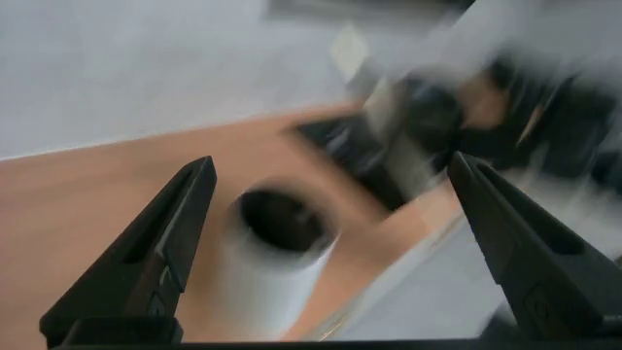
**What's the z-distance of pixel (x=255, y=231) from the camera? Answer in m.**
~0.414 m.

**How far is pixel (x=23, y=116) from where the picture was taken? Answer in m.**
~0.590 m.

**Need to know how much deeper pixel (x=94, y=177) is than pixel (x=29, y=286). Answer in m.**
~0.181 m.

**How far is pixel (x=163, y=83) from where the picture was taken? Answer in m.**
~0.734 m.

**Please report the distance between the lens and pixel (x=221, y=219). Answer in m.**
~0.640 m.

